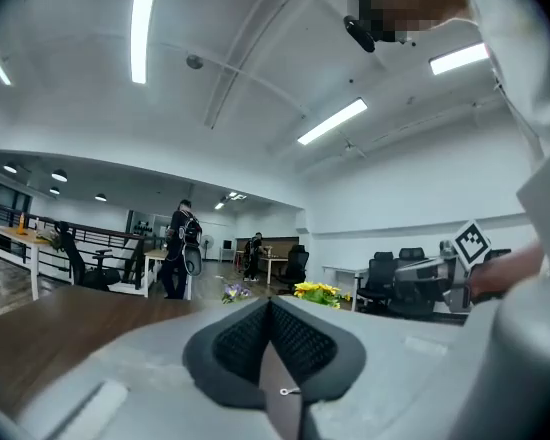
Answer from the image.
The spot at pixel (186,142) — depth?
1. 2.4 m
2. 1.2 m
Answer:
1
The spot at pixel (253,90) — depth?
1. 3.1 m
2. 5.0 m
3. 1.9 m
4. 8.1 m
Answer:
3
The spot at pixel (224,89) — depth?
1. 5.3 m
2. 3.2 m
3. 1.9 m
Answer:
3
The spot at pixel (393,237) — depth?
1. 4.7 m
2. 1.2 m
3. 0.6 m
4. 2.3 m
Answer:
4
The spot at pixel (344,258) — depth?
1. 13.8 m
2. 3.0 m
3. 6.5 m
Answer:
2
